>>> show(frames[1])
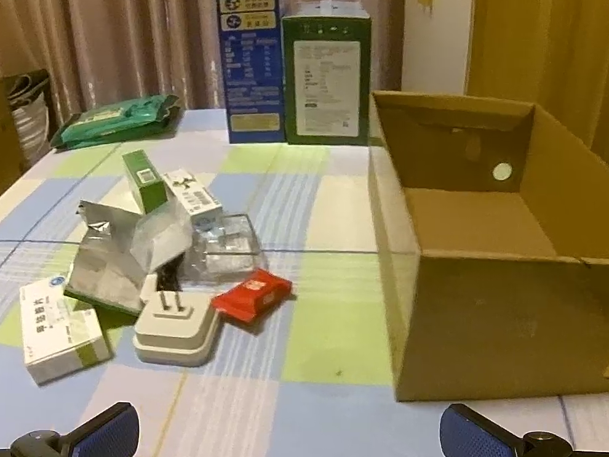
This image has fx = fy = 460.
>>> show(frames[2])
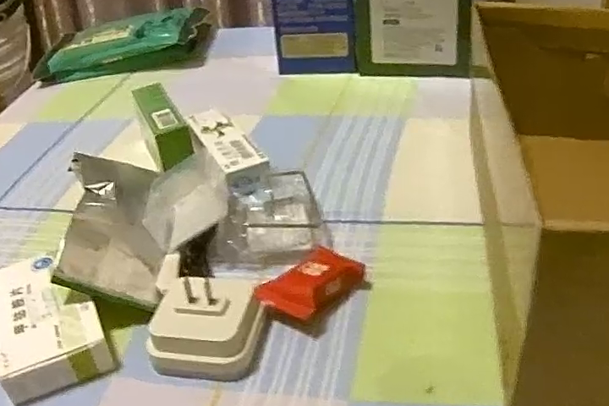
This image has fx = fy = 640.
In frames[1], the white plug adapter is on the left.
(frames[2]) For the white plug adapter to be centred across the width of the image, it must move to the right.
